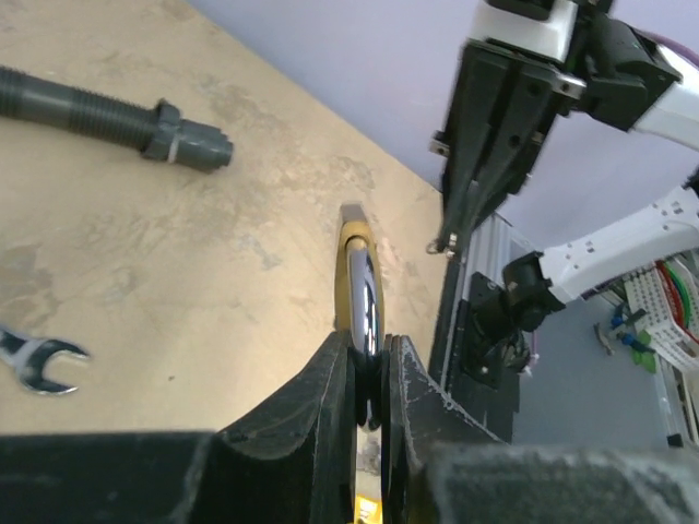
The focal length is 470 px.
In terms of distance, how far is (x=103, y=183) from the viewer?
1.702 ft

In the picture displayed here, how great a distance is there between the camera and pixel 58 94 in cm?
50.0

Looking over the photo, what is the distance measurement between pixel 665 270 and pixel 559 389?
0.582 meters

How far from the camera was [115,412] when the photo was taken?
41.2cm

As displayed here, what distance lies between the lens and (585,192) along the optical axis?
2.718ft

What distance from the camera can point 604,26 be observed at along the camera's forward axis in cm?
33.6

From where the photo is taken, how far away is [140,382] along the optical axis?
1.424 feet

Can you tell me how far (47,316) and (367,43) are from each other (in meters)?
0.599

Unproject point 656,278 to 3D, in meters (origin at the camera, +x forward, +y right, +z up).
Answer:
(0.974, 0.681, -0.037)

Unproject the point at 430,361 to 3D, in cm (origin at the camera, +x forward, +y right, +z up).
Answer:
(62.9, 11.1, -13.5)

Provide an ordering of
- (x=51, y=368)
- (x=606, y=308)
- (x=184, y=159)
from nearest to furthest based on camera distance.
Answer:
(x=51, y=368) < (x=184, y=159) < (x=606, y=308)

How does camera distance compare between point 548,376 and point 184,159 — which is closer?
point 184,159

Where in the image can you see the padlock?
(356, 290)

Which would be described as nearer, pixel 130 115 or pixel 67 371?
pixel 67 371

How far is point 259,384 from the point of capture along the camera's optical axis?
489 millimetres

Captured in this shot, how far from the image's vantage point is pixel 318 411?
0.279 feet

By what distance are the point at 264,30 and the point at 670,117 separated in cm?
65.3

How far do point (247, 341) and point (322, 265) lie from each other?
0.504 ft
